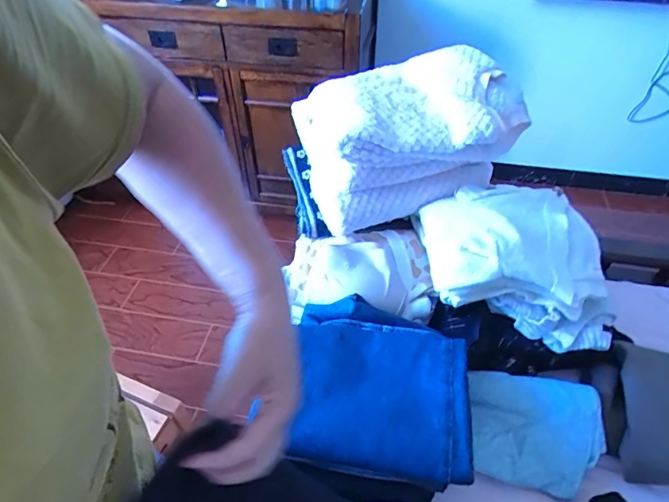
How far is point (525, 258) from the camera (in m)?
0.620
